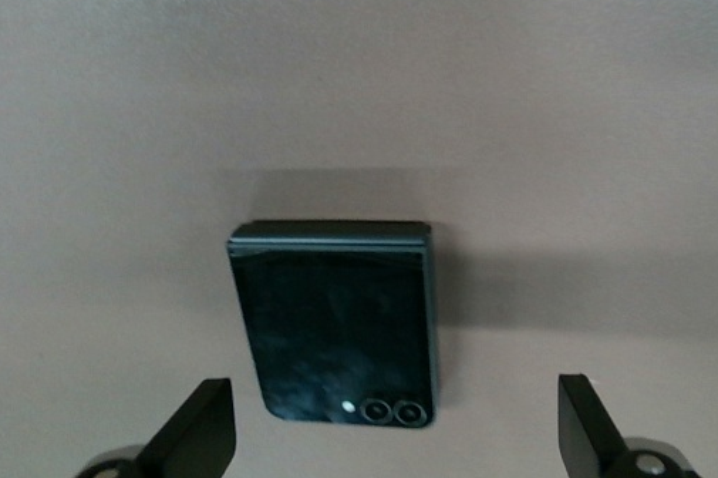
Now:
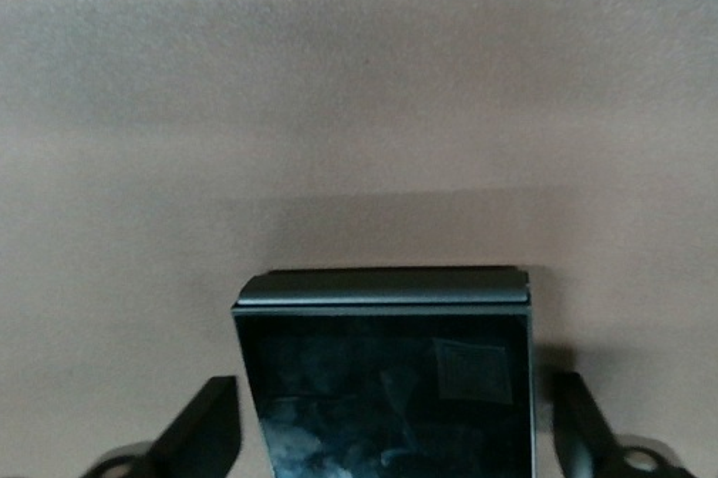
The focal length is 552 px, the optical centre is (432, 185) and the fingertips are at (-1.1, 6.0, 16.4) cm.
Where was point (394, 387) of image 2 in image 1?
[336, 301]
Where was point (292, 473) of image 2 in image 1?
[266, 361]
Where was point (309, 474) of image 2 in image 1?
[278, 363]
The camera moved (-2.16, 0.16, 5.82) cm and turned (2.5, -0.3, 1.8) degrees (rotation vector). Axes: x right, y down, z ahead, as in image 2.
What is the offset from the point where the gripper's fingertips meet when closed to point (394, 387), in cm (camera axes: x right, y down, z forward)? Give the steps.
In image 1: (336, 301)
Lens distortion: small
With the camera's turn undone = (336, 301) rotated by (-2.5, 0.3, -1.8) degrees = (342, 329)
Shift in y = 329 − 387 = -58 px
Pixels from centre = 329 − 185 = 144 px
Depth = (focal length × move down − pixels from centre × move ahead) / shift = (552 × 0.16 − 144 × 5.82) / (-58) = (88.32 − 838.08) / (-58) = -749.76 / (-58) = 12.9 cm
Right of the camera = (x − centre x) × depth / focal length = (394 − 432) × 12.9 / 552 = -0.9 cm
Down from the camera = (y − centre y) × depth / focal length = (387 − 185) × 12.9 / 552 = 4.7 cm
Offset = (right, down, depth) − fingertips = (-0.9, 4.7, 12.9) − (-1.1, 6.0, 16.4) = (0.2, -1.3, -3.5) cm
Between the fingers? maybe
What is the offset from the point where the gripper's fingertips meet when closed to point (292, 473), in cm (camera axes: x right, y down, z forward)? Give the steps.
In image 1: (266, 361)
Lens distortion: small
With the camera's turn undone = (266, 361) rotated by (-2.5, 0.3, -1.8) degrees = (273, 393)
Shift in y = 393 − 473 = -80 px
Pixels from centre = 393 − 185 = 208 px
Depth = (focal length × move down − pixels from centre × move ahead) / shift = (552 × 0.16 − 208 × 5.82) / (-80) = (88.32 − 1210.56) / (-80) = -1122.24 / (-80) = 14.0 cm
Right of the camera = (x − centre x) × depth / focal length = (292 − 432) × 14.0 / 552 = -3.6 cm
Down from the camera = (y − centre y) × depth / focal length = (473 − 185) × 14.0 / 552 = 7.3 cm
Offset = (right, down, depth) − fingertips = (-3.6, 7.3, 14.0) − (-1.1, 6.0, 16.4) = (-2.5, 1.3, -2.4) cm
Between the fingers? maybe
